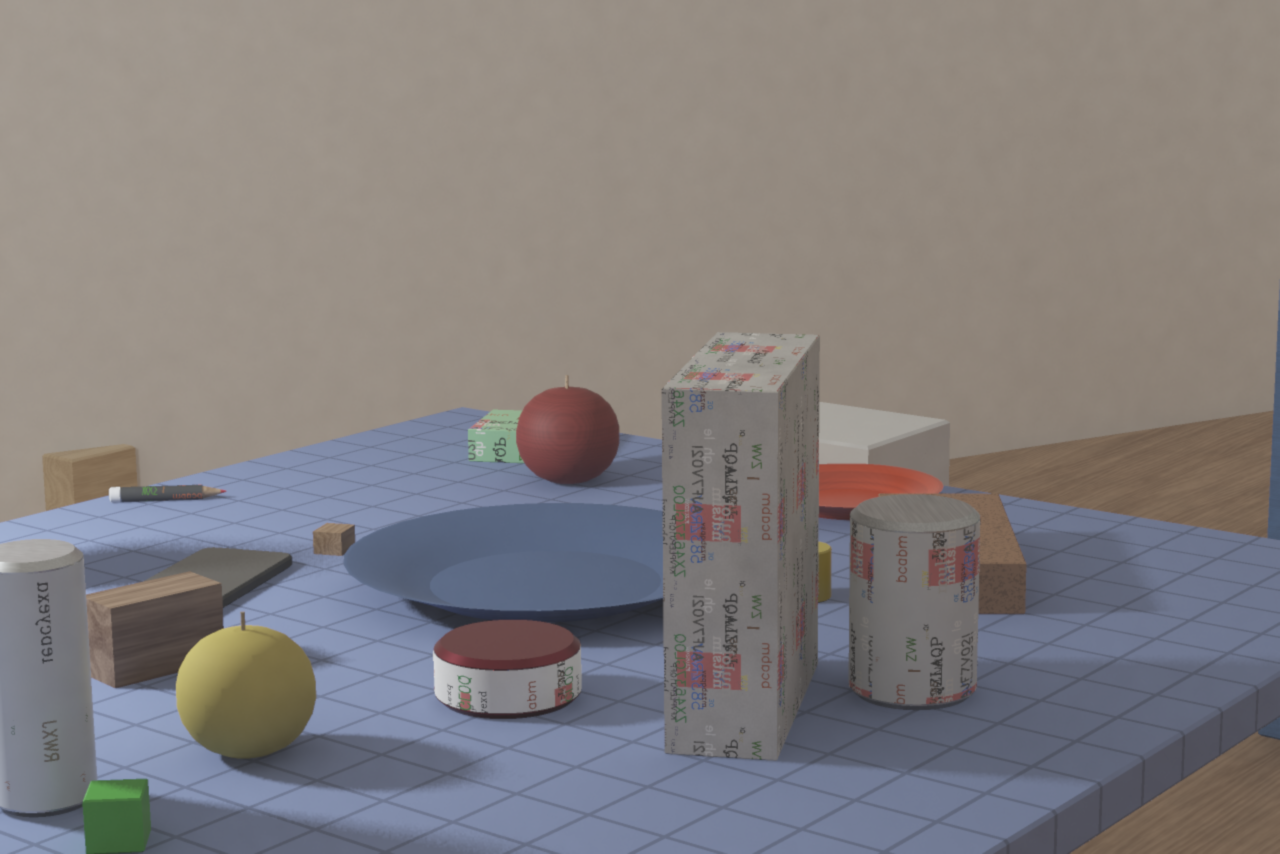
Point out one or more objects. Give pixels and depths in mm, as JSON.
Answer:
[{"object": "can", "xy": [44, 679], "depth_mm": 1191}]

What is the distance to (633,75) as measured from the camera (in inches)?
174.03

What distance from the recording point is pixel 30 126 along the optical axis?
3.888 m

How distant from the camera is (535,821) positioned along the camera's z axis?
1196mm

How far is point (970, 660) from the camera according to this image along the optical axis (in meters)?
1.360

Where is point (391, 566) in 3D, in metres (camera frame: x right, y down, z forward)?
(-0.168, 0.094, 1.611)

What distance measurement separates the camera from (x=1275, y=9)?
5.168m

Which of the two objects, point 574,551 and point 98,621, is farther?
point 574,551

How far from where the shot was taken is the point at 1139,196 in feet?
16.654

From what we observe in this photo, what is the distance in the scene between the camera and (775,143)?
4601 millimetres

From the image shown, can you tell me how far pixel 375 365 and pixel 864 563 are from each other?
9.808 feet

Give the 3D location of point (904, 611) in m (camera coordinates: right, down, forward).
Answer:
(0.149, 0.104, 1.338)

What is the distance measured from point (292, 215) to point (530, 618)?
2728 mm

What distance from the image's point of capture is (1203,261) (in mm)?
5199

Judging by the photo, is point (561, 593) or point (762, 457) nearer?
point (762, 457)

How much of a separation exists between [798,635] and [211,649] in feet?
1.071

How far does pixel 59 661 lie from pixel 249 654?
109 mm

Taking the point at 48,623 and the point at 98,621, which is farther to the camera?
the point at 98,621
